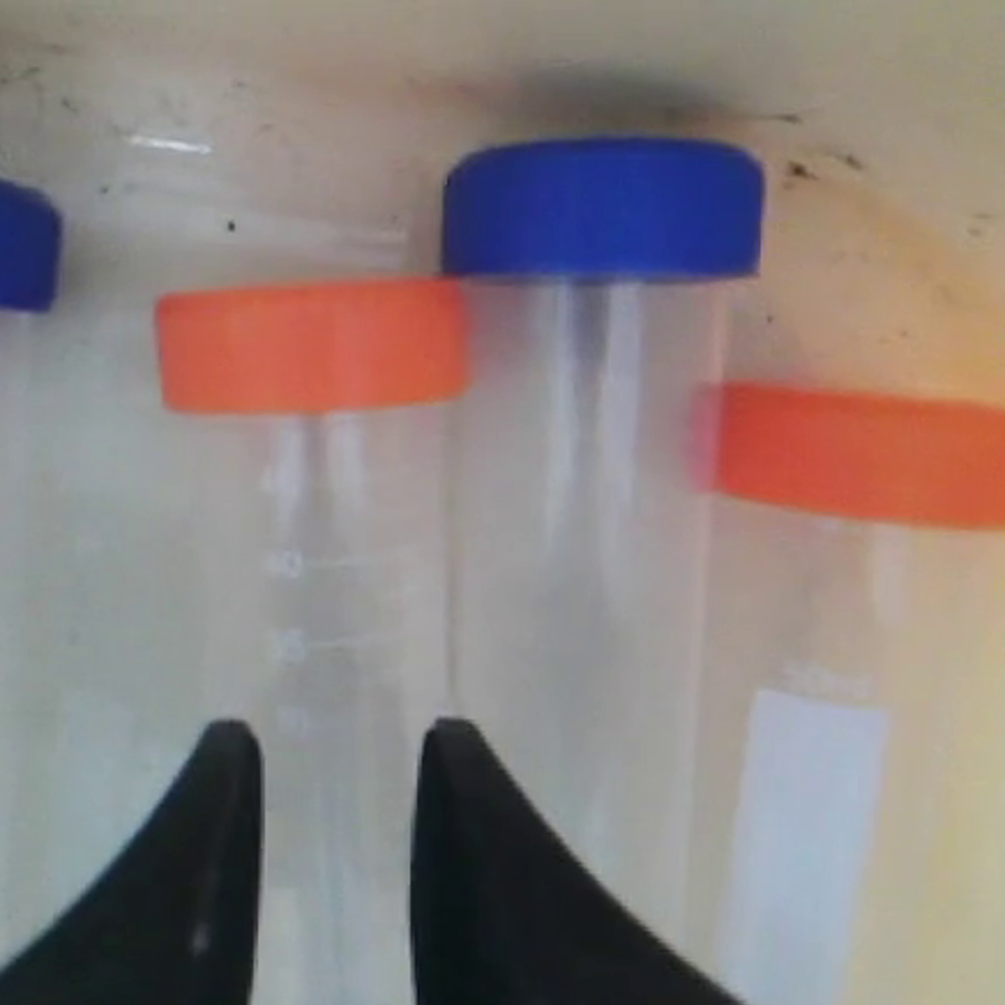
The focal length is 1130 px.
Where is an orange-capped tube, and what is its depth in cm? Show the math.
Pixel: (314, 349)
Edges: (156, 357), (467, 337)
Apparent size = √((467 - 156)² + (357 - 337)²) = 312 px
True size ≈ 3.5 cm
Depth = focal length · true size / apparent size = 1130 · 3.5 / 312 = 12.7 cm
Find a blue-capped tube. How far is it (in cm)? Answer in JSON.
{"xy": [600, 206], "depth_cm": 11.1}
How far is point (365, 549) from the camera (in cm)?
14.6
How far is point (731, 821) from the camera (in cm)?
15.1
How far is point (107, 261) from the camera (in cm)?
13.9
